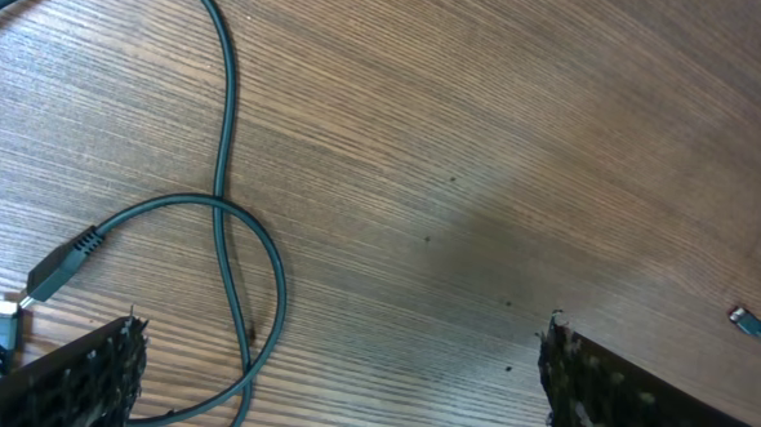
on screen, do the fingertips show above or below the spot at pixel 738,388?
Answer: Above
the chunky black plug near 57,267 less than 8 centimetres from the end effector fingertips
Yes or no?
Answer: No
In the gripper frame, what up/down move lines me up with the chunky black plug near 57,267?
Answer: Down 5.1 centimetres
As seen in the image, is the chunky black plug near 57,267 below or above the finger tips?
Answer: Above
